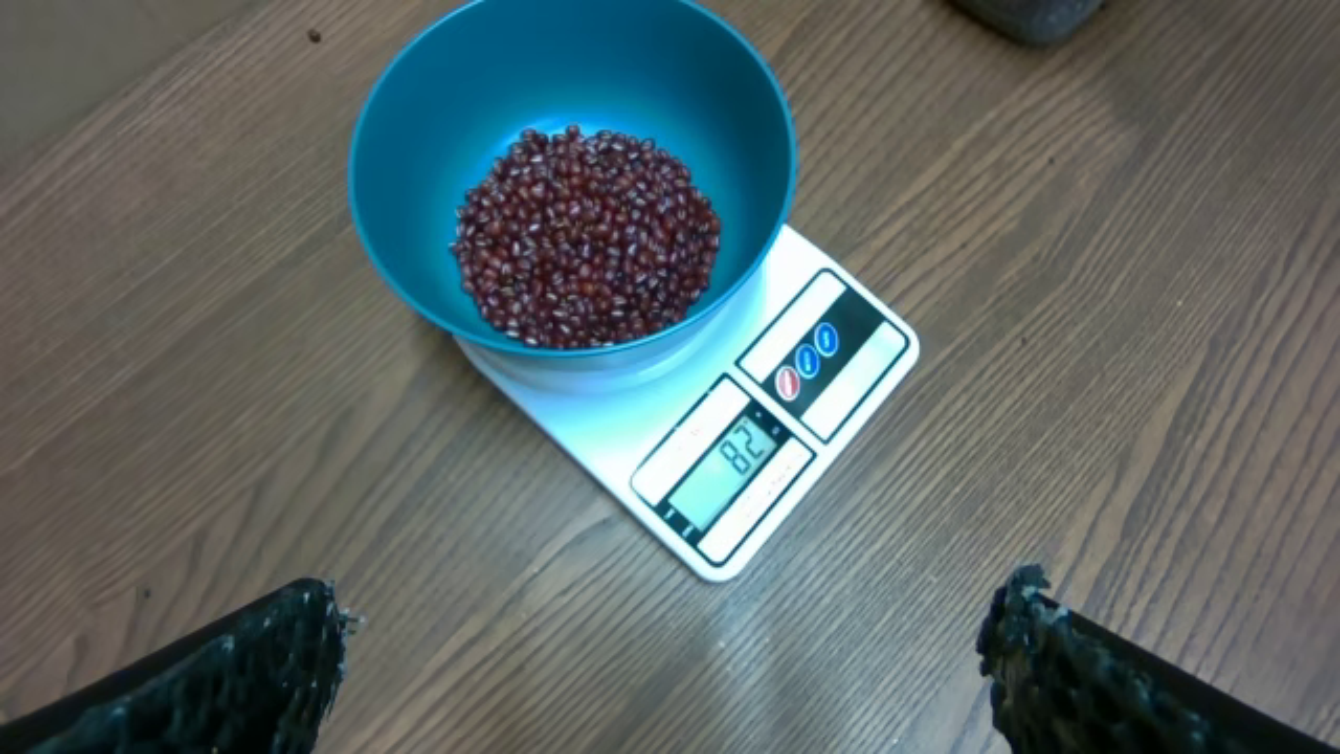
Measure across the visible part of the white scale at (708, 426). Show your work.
Real size ≈ 15.1 cm
Opposite edges: (588, 470), (804, 238)
Apparent size = √((804 − 588)² + (470 − 238)²) = 317 px
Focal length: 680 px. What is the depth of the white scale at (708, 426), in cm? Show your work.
Distance = focal length × real size / apparent size = 680 × 15.1 / 317 = 32.4 cm
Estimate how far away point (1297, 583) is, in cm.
30.1
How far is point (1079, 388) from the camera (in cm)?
33.0
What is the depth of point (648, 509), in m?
0.293
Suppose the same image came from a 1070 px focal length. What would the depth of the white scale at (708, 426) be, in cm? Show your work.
Distance = focal length × real size / apparent size = 1070 × 15.1 / 317 = 51.0 cm
